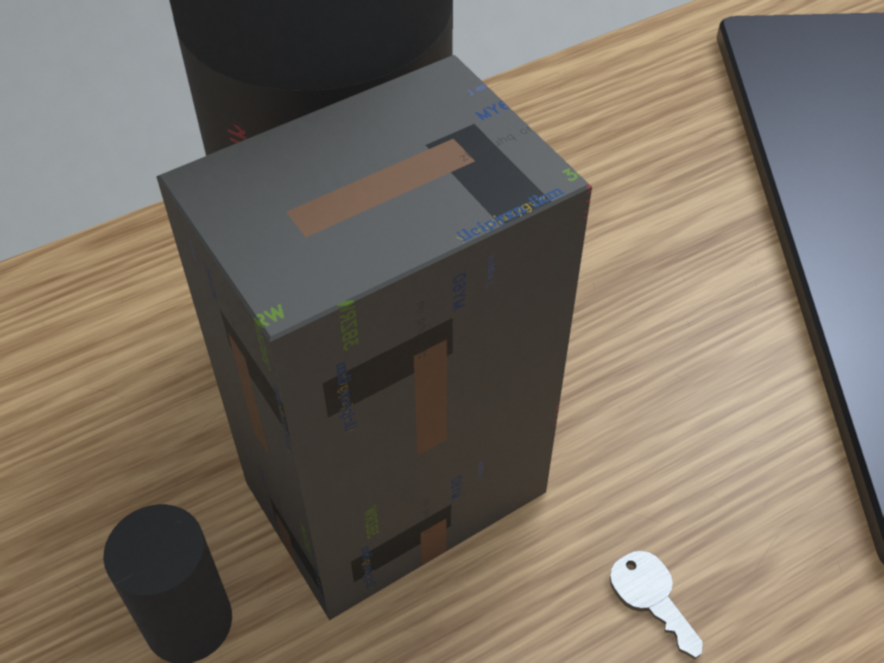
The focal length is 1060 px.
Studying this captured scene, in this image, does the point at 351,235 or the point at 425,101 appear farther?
the point at 425,101

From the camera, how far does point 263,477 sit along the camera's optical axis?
35.5 cm

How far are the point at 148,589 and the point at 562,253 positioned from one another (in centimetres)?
15.9

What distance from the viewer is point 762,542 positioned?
389 mm

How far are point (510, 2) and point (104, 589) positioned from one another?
184.4 centimetres

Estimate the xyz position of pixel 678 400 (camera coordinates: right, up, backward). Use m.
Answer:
(0.095, -0.028, -0.428)

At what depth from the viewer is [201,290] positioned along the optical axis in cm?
29.6

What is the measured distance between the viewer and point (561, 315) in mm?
314

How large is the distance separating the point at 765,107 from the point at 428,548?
287 mm

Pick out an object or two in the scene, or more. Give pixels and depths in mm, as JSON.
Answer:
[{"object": "box", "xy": [386, 318], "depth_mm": 264}]

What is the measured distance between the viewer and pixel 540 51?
195.9cm

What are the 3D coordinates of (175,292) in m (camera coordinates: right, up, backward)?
(-0.117, 0.017, -0.464)

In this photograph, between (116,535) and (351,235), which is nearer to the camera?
(351,235)

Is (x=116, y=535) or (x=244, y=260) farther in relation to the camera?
(x=116, y=535)

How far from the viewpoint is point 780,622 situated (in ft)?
1.216

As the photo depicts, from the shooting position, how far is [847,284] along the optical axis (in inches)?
17.73

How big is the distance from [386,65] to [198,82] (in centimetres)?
6.2

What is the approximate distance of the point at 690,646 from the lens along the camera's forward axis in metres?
0.362
